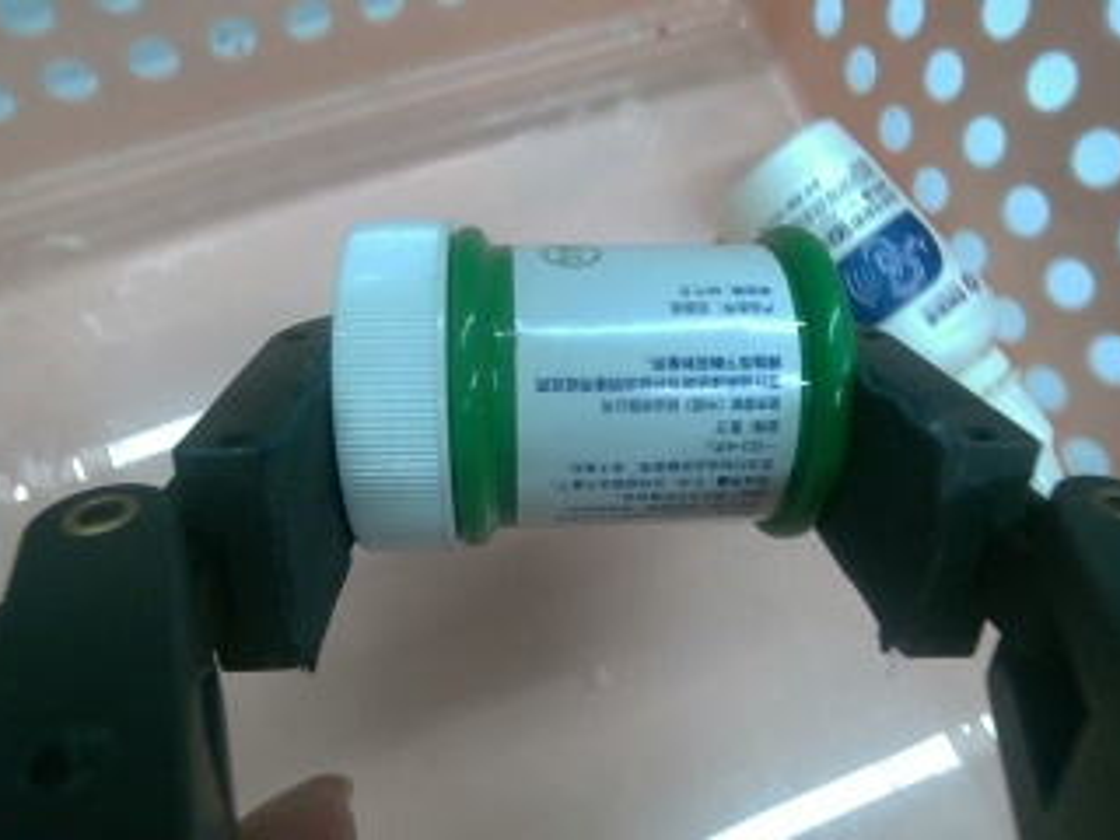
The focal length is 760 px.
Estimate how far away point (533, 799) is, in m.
0.14
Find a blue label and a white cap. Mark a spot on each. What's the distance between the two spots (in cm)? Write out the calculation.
Blue label: at (887, 271), depth ≈ 13.6 cm
White cap: at (390, 355), depth ≈ 8.2 cm
Difference across the image ≈ 8.2 cm
Depth difference = 13.6 - 8.2 = 5.4 cm
Straight-line distance = sqrt(difference across the image^2 + depth difference^2) = sqrt(8.2^2 + 5.4^2) = 9.8 cm
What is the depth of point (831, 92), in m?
0.17
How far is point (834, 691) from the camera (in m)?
0.14
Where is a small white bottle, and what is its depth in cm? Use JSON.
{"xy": [817, 187], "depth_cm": 13.9}
